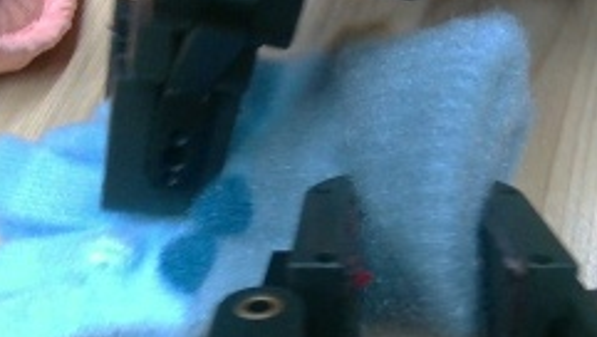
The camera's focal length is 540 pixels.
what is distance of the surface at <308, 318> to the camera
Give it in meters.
0.073
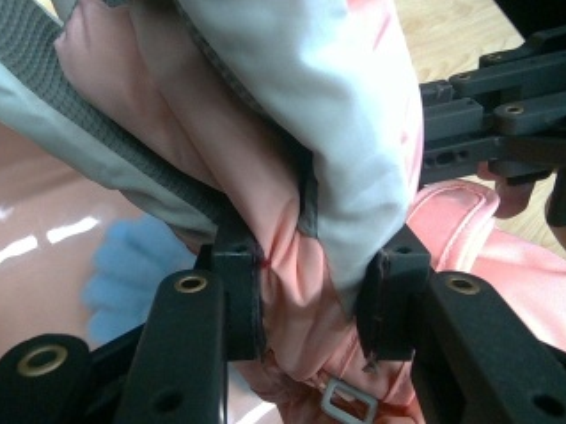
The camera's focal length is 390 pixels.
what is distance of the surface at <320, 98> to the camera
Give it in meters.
0.061
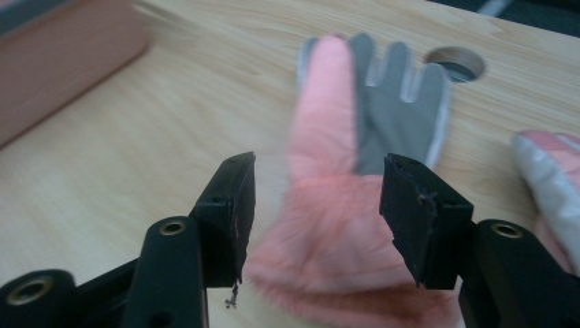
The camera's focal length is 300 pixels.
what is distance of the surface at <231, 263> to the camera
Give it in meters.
0.075
